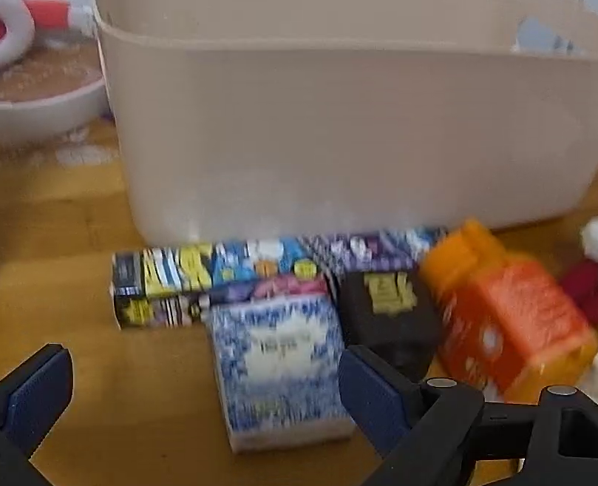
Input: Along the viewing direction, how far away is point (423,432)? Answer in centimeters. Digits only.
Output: 8.6
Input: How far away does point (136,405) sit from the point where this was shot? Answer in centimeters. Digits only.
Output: 20.1
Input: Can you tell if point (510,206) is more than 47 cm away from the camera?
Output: No.
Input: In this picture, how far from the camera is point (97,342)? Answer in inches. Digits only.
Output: 8.7
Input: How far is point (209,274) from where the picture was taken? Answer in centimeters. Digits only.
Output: 22.5
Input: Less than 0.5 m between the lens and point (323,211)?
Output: Yes.
